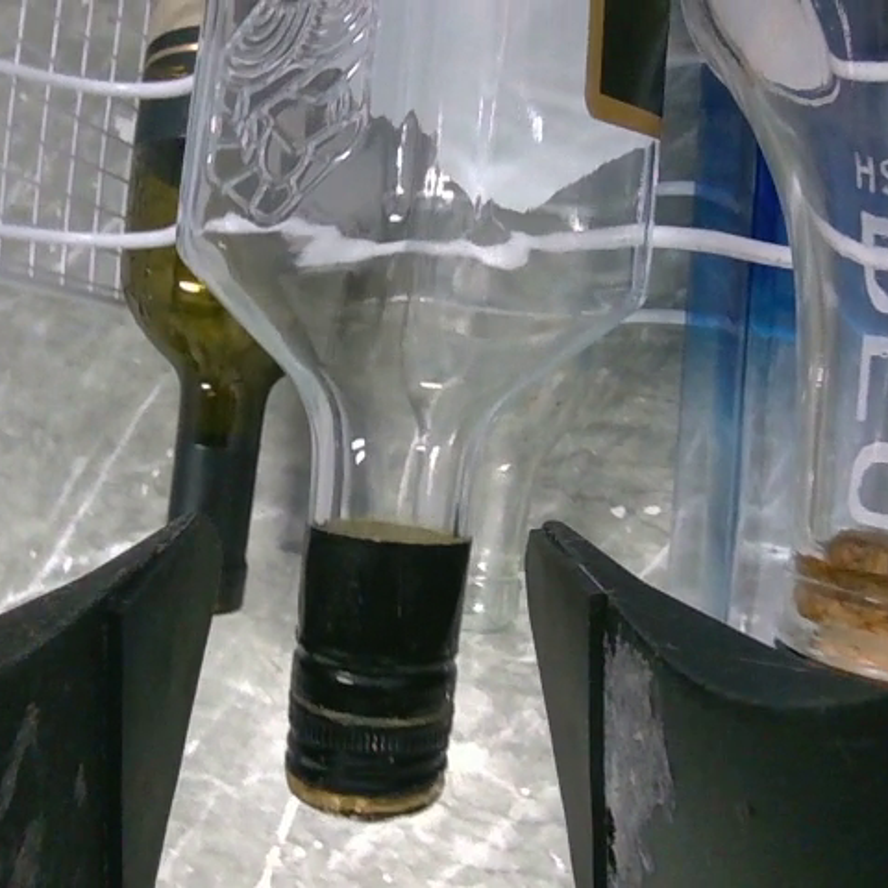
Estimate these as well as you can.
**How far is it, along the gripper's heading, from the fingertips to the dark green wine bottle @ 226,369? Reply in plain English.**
Along the tool axis, the dark green wine bottle @ 226,369 sits beyond the tool tip by 3.9 in.

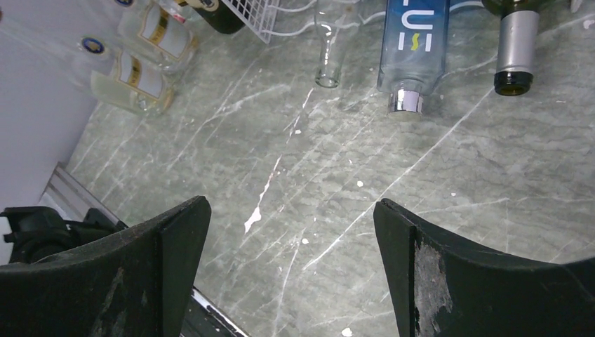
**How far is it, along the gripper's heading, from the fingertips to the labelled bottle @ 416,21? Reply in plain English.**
Along the tool axis, the labelled bottle @ 416,21 sits beyond the tool tip by 8.4 in.

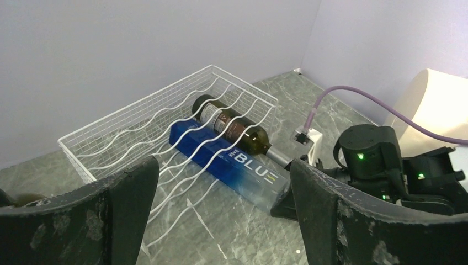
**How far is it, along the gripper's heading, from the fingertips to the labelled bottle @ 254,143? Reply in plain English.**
Along the tool axis, the labelled bottle @ 254,143 sits beyond the tool tip by 9.7 in.

